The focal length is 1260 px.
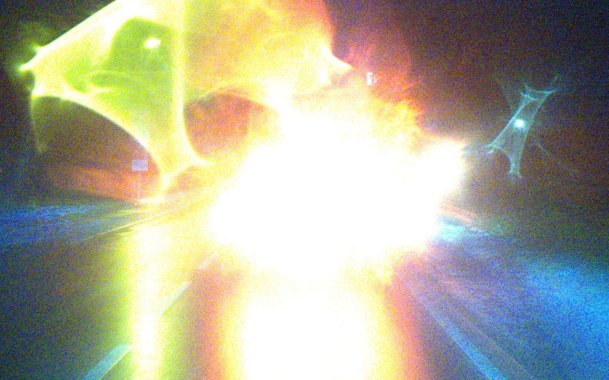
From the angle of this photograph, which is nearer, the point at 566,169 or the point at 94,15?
the point at 566,169

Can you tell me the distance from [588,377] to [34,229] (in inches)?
841

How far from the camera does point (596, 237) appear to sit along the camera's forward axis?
25024 millimetres

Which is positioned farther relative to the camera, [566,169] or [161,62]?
[161,62]

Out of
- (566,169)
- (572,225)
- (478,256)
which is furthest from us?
(566,169)

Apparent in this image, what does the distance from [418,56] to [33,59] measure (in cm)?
3127

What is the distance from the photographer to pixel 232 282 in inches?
682

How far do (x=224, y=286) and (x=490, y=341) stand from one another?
6.42 metres

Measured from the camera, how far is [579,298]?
14.4 metres

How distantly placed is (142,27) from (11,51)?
5.78m

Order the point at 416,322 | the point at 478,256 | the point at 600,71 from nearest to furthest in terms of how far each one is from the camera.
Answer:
the point at 416,322 < the point at 478,256 < the point at 600,71

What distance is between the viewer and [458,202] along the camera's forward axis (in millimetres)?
46462

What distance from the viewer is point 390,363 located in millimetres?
10093

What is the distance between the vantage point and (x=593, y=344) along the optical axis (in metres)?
10.8

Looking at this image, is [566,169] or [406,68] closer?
[566,169]

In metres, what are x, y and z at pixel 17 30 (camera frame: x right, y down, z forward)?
(-9.90, -5.47, 43.49)

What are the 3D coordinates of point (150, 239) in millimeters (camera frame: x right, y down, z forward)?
(-6058, 1934, 49316)

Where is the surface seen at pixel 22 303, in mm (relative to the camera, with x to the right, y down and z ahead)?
(-3144, 1259, 14018)

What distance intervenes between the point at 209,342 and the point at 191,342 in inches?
6.3

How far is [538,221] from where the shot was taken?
29601 millimetres

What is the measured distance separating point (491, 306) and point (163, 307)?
3.66m

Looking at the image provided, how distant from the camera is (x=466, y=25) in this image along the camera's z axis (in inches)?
2714

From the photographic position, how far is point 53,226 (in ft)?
99.6
